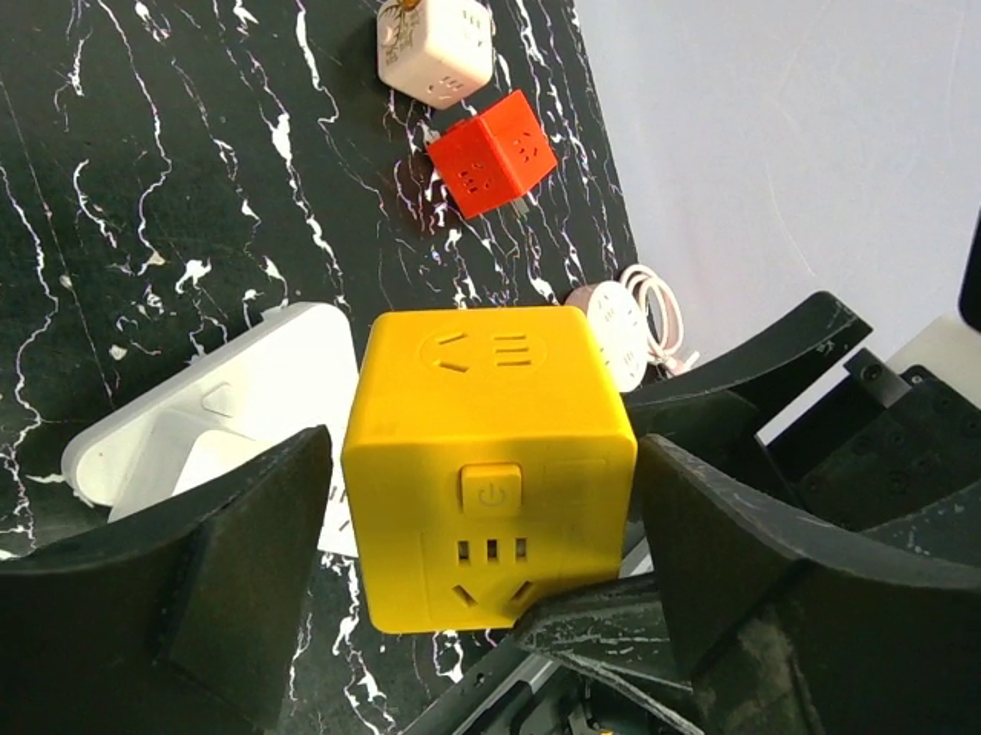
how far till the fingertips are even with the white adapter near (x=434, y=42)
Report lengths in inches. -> 12.3
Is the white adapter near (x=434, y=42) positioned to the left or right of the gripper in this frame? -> left
